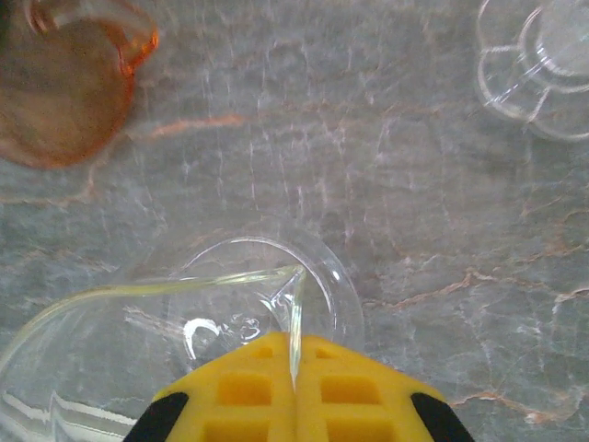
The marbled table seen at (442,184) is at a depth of 0.196 meters.
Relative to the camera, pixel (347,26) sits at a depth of 0.202 meters.
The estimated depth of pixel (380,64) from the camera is 0.200 meters.
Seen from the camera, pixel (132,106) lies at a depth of 0.214 meters.
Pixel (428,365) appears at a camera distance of 0.196 meters.
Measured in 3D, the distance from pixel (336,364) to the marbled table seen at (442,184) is 0.149 meters.
